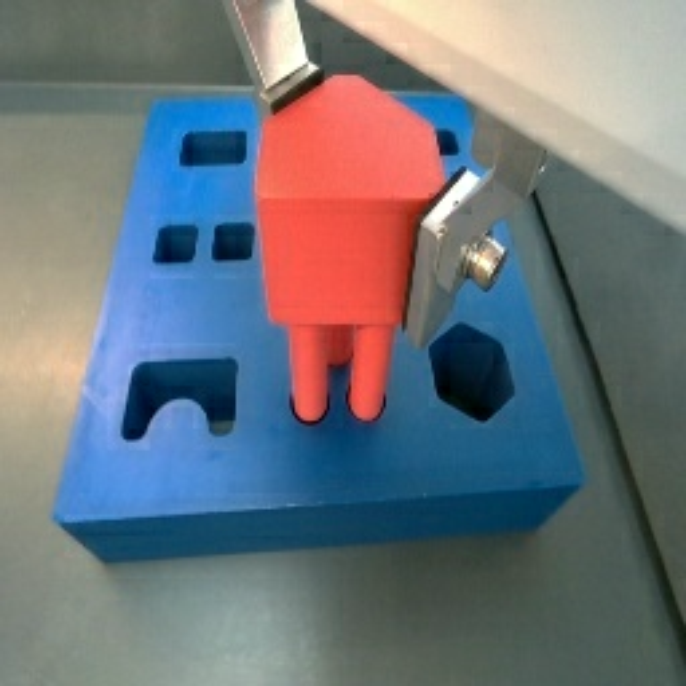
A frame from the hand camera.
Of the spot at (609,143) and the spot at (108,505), the spot at (609,143) is higher.
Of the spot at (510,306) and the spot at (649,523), the spot at (649,523) is lower.
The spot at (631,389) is 19 millimeters above the tabletop.
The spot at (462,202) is 157 millimeters above the tabletop.
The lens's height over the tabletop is 224 millimeters.
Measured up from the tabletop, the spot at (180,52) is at 22 millimeters.
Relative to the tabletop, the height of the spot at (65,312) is 0 millimeters.
